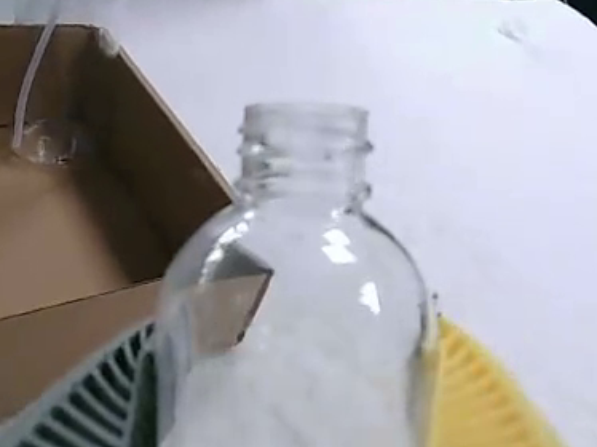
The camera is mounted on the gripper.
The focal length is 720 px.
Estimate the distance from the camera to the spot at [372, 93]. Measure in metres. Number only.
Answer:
0.50
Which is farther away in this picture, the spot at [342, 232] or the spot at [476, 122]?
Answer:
spot at [476, 122]
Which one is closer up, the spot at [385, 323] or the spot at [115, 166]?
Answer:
spot at [385, 323]
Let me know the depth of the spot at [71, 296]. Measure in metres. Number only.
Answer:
0.30
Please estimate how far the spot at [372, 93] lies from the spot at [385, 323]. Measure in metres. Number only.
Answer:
0.41
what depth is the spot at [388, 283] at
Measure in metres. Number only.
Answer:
0.10
